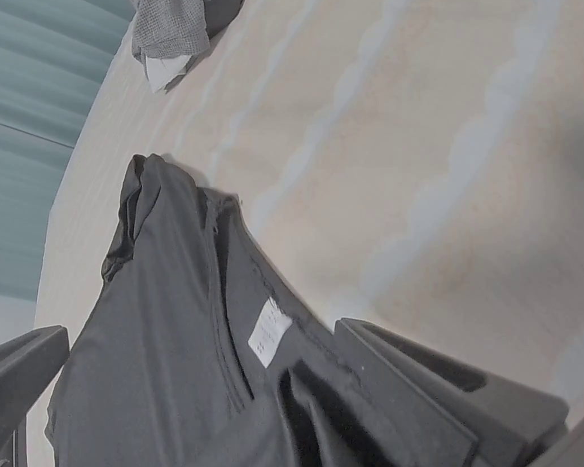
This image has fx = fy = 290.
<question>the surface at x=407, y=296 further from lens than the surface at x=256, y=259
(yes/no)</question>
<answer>No</answer>
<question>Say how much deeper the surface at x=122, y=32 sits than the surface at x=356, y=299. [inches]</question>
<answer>Roughly 37.2 in</answer>
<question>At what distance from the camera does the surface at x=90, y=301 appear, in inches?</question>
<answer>Roughly 15.0 in</answer>
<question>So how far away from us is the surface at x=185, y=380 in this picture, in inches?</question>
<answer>Roughly 7.5 in</answer>
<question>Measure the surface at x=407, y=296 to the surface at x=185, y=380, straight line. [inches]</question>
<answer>Roughly 6.1 in</answer>
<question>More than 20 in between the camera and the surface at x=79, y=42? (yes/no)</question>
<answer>Yes</answer>
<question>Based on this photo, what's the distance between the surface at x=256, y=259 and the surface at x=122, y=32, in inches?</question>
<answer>Roughly 62.2 in</answer>
